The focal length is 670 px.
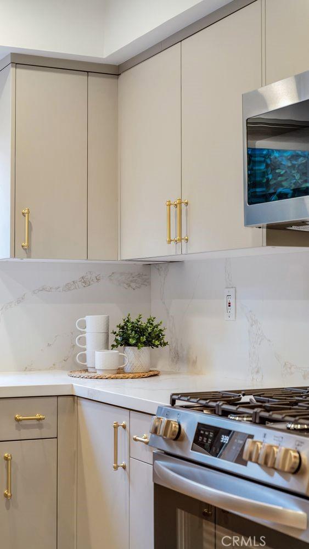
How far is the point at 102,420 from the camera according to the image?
87.9 inches

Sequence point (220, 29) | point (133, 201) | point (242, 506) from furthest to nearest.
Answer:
point (133, 201), point (220, 29), point (242, 506)

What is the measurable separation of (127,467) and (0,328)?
106cm

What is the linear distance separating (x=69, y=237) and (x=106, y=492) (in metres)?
1.01

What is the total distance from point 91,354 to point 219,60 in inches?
51.3

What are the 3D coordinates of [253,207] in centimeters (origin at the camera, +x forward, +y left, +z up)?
(182, -27, 18)

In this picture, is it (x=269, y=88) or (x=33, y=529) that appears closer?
(x=269, y=88)

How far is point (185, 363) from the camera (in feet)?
9.28

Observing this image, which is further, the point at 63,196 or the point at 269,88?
the point at 63,196

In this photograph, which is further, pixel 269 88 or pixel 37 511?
pixel 37 511

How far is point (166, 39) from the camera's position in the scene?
248 centimetres

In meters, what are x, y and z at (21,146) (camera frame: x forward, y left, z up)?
(2.65, 0.52, 0.50)

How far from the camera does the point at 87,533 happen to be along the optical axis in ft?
7.68

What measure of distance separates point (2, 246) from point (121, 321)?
2.24 feet

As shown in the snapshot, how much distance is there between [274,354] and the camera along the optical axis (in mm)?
2303

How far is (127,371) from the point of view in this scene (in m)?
2.74

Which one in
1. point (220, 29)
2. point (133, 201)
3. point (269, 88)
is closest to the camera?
point (269, 88)

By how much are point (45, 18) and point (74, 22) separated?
120 mm

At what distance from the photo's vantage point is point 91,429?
2.31m

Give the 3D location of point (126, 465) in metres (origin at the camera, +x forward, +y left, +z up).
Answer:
(2.07, 0.09, -0.59)

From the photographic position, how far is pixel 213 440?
154 centimetres

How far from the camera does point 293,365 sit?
2.22 metres

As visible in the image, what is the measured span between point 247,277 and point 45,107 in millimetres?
1054
